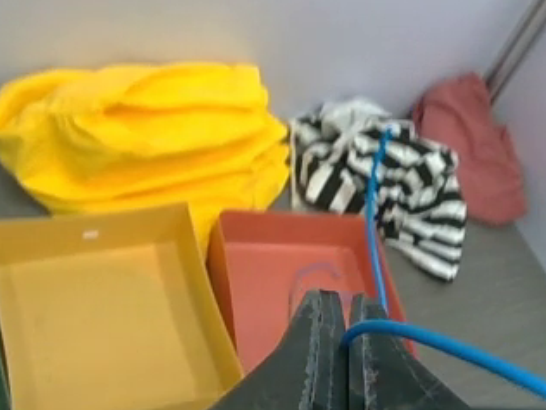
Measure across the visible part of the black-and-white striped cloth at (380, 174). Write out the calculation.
Real size ≈ 26.8 cm
Edges: (291, 123), (466, 224)
Apparent size = √((466 - 291)² + (224 - 123)²) = 202 px
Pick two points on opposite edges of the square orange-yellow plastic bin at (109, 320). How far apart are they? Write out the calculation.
Real size ≈ 18.9 cm
Edges: (0, 327), (217, 308)
Apparent size = √((217 - 0)² + (327 - 308)²) = 218 px
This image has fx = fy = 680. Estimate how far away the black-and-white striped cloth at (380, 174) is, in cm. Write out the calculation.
Distance = focal length × real size / apparent size = 680 × 26.8 / 202 = 90.2 cm
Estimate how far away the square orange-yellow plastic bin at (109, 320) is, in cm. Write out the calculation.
Distance = focal length × real size / apparent size = 680 × 18.9 / 218 = 59.0 cm
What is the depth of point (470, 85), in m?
0.992
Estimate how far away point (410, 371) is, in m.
0.097
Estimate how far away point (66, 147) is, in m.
0.651
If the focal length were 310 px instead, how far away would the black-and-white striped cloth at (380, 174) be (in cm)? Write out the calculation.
Distance = focal length × real size / apparent size = 310 × 26.8 / 202 = 41.1 cm
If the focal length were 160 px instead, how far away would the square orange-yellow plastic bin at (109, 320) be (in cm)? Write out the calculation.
Distance = focal length × real size / apparent size = 160 × 18.9 / 218 = 13.9 cm
